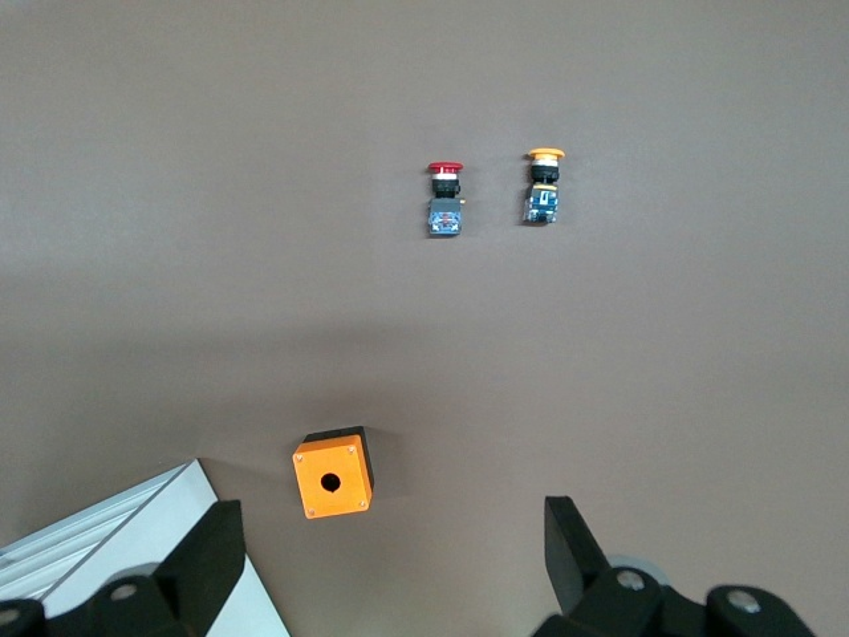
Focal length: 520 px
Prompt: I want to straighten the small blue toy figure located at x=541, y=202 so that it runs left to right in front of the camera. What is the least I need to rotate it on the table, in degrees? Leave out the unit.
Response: 86

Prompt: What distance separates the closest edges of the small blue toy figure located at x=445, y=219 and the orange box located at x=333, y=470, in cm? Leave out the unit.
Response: 23.6

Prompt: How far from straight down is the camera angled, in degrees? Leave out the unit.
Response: 8

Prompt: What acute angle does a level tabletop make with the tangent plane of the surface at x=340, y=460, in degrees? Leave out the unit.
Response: 1

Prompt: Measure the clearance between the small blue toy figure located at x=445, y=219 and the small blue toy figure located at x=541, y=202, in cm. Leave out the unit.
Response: 6.7

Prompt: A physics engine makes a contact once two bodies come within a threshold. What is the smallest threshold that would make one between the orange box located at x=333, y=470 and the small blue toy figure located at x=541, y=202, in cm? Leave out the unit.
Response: 29.8

